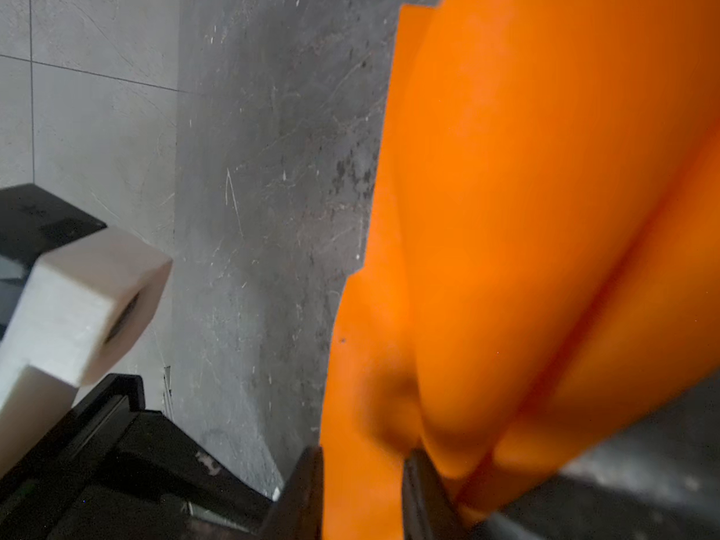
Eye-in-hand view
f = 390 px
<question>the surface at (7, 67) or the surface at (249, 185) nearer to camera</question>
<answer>That's the surface at (249, 185).</answer>
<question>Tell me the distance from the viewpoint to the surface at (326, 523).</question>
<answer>5.1 in, roughly.</answer>
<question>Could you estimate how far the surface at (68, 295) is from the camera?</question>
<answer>I'd estimate 3.6 in.</answer>
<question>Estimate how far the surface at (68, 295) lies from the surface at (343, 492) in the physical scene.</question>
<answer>3.5 in</answer>
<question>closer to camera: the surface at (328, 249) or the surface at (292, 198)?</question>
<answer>Closer: the surface at (328, 249)</answer>
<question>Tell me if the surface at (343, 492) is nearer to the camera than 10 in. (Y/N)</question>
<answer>Y</answer>
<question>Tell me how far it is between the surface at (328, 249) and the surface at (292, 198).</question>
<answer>1.6 in</answer>
